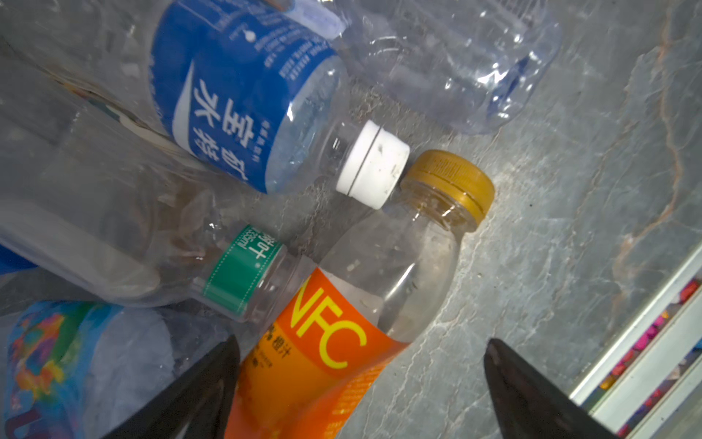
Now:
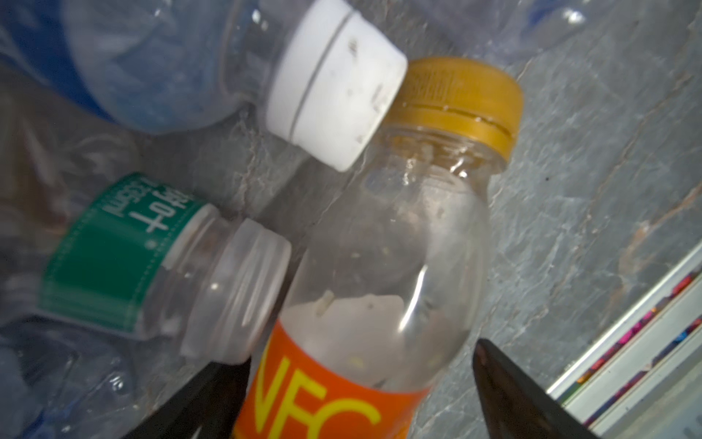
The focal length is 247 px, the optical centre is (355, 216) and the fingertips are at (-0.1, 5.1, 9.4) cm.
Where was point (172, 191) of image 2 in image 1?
[266, 236]
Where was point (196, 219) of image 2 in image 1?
[277, 252]
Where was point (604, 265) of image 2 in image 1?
[598, 273]
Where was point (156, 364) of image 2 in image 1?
[243, 335]
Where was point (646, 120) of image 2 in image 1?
[606, 156]
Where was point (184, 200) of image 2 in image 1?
[272, 241]
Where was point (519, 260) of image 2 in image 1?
[518, 270]
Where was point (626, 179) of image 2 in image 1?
[601, 201]
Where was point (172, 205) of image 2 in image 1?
[267, 244]
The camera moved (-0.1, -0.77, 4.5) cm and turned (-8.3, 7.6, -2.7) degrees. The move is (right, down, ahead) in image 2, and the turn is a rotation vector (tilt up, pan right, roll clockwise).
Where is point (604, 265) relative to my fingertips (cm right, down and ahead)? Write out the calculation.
Same point in image 1: (598, 273)
Lens distortion: small
Corrected for the turn = (598, 273) rotated by (8.3, -7.6, 2.7) degrees = (534, 241)
Shift in x = 534 - 604 = -70 px
Pixels from centre = 534 - 355 = 179 px
Depth = (focal length × move right - pixels from centre × move ahead) / shift = (247 × (-0.1) - 179 × 4.5) / (-70) = (-24.7 - 805.5) / (-70) = -830.2 / (-70) = 11.9 cm
Right of the camera = (x - centre x) × depth / focal length = (604 - 355) × 11.9 / 247 = 12.0 cm
Down from the camera = (y - centre y) × depth / focal length = (265 - 216) × 11.9 / 247 = 2.4 cm
From the fingertips = (right, down, depth) - fingertips = (12.0, 2.4, 11.9) - (-0.1, 5.1, 9.4) = (12.1, -2.7, 2.5) cm
Would closing now pinch that exact spot? no
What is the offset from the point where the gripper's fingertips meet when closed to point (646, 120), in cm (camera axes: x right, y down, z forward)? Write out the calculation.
Same point in image 1: (606, 156)
Lens distortion: small
Corrected for the turn = (606, 156) rotated by (8.3, -7.6, 2.7) degrees = (558, 136)
Shift in x = 558 - 646 = -88 px
Pixels from centre = 558 - 355 = 203 px
Depth = (focal length × move right - pixels from centre × move ahead) / shift = (247 × (-0.1) - 203 × 4.5) / (-88) = (-24.7 - 913.5) / (-88) = -938.2 / (-88) = 10.7 cm
Right of the camera ≈ 12.7 cm
Down from the camera ≈ -3.9 cm
From the fingertips = (right, down, depth) - fingertips = (12.7, -3.9, 10.7) - (-0.1, 5.1, 9.4) = (12.8, -9.0, 1.3) cm
Would closing now pinch that exact spot? no
